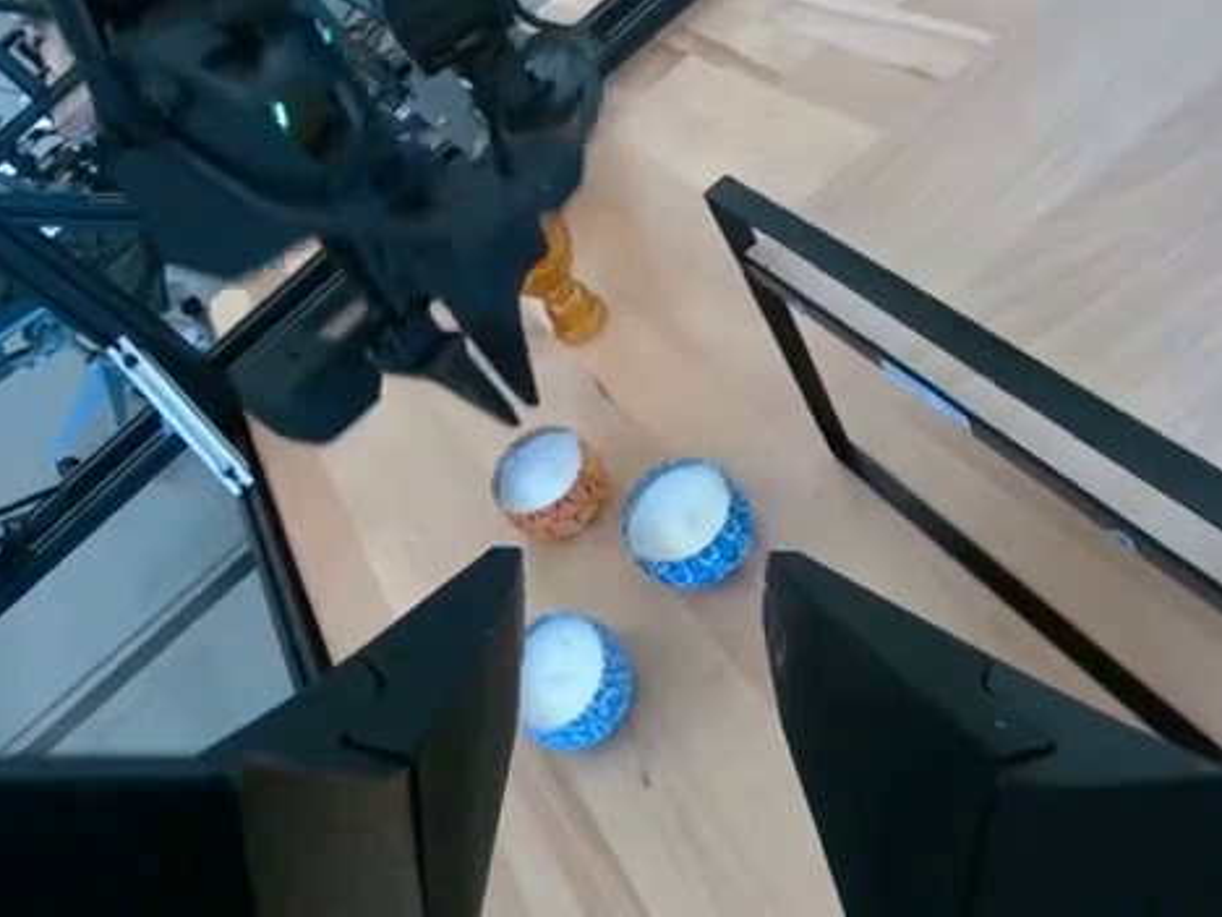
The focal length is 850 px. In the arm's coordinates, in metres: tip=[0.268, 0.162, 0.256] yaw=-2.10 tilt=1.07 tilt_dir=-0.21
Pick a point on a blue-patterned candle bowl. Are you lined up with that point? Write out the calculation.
Blue-patterned candle bowl: pixel (580, 677)
Spot straight below the gripper: (989, 886)
Offset right in the image ≈ -0.146 m
Offset up in the image ≈ 0.092 m
Image right, in the arm's axes = (cos(yaw), sin(yaw)) = (cos(-2.10), sin(-2.10)) = (-0.505, -0.863)
Image up, in the arm's axes = (-sin(yaw), cos(yaw)) = (0.863, -0.505)
Move = offset right * image right + offset up * image up = -0.146 * (-0.505, -0.863) + 0.092 * (0.863, -0.505) = (0.153, 0.080) m
Target = tip + move = (0.268, 0.162) + (0.153, 0.080) = (0.421, 0.242) m
Length of the move = sqrt(0.153^2 + 0.080^2) = 0.173 m
Lined up (within 0.02 m)? 0.173 >= 0.02, so no
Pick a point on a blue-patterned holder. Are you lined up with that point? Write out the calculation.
Blue-patterned holder: pixel (695, 573)
Spot straight below the gripper: (989, 886)
Offset right in the image ≈ -0.090 m
Offset up in the image ≈ 0.136 m
Image right, in the arm's axes = (cos(yaw), sin(yaw)) = (cos(-2.10), sin(-2.10)) = (-0.505, -0.863)
Image up, in the arm's axes = (-sin(yaw), cos(yaw)) = (0.863, -0.505)
Move = offset right * image right + offset up * image up = -0.090 * (-0.505, -0.863) + 0.136 * (0.863, -0.505) = (0.163, 0.009) m
Target = tip + move = (0.268, 0.162) + (0.163, 0.009) = (0.431, 0.171) m
Length of the move = sqrt(0.163^2 + 0.009^2) = 0.163 m
Lined up (within 0.02 m)? 0.163 >= 0.02, so no
